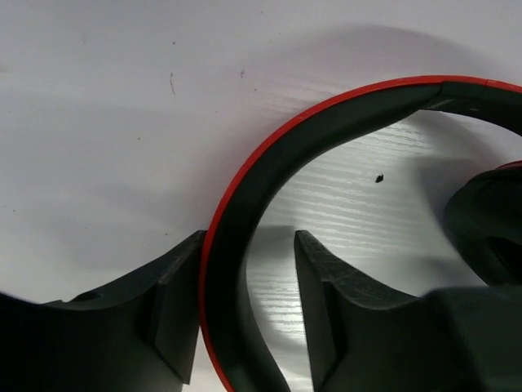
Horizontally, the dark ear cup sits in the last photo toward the right.
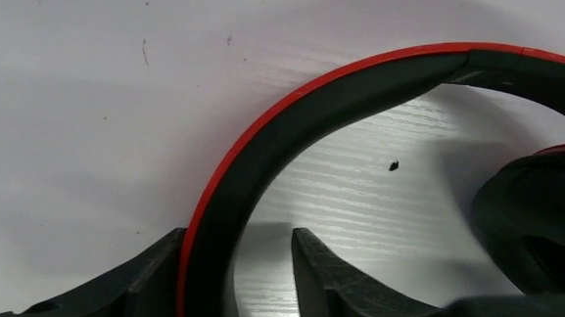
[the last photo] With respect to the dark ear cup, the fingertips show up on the left side of the frame.
